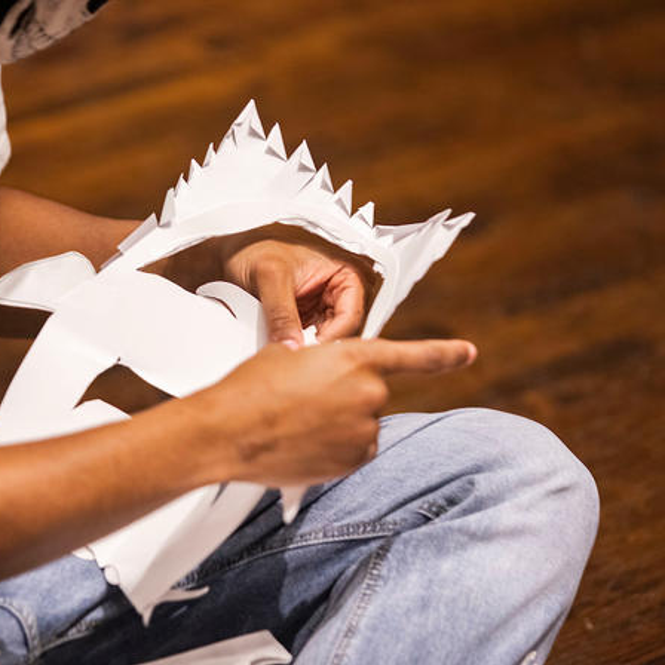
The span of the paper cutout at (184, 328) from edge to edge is 0.8 ft.
